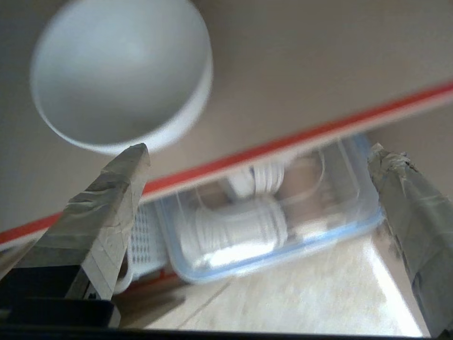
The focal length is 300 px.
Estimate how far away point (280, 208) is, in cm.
42.2
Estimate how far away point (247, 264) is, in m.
0.391
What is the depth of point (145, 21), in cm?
19.7
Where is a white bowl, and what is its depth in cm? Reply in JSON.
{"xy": [121, 64], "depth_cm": 21.4}
